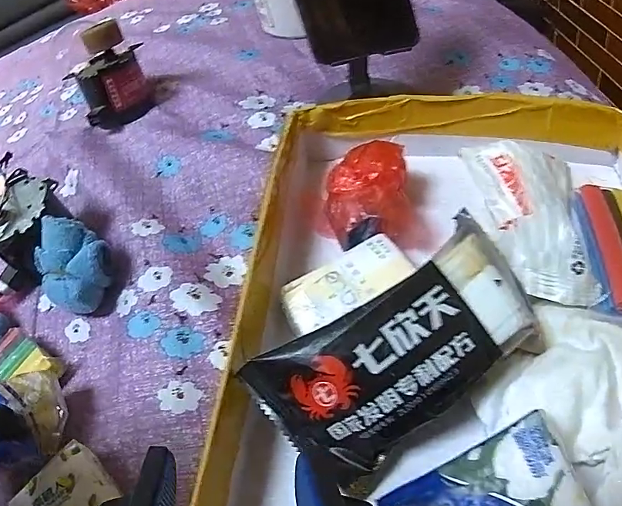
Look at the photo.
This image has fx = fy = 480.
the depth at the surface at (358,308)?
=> Roughly 18.8 centimeters.
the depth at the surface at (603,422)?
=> Roughly 16.6 centimeters.
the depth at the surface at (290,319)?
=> Roughly 22.9 centimeters.
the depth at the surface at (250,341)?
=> Roughly 21.1 centimeters.
